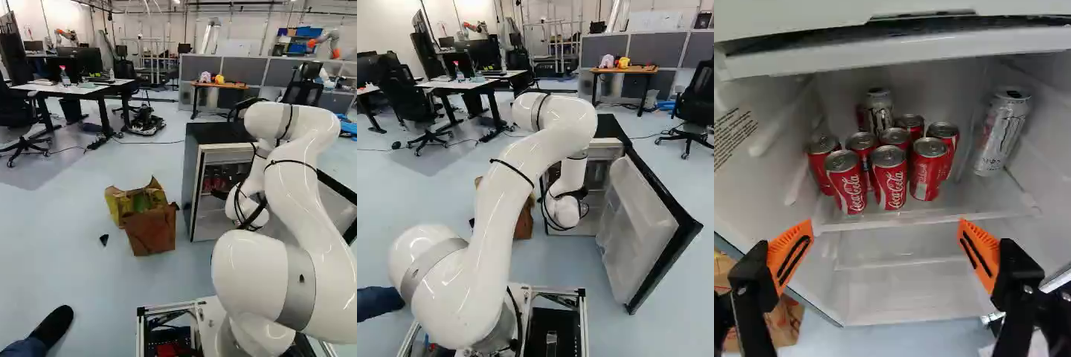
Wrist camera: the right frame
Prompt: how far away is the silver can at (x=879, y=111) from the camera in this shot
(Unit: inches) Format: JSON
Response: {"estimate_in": 13.9}

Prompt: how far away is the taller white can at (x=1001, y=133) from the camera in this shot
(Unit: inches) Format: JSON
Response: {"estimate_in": 12.4}

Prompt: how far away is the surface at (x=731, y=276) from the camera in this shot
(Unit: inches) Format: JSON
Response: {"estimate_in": 3.8}

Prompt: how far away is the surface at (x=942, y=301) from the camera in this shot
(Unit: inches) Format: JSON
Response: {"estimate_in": 21.3}

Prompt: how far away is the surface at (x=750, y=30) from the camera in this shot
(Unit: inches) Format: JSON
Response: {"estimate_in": 5.1}

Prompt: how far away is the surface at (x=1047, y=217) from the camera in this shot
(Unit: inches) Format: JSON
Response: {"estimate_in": 12.1}

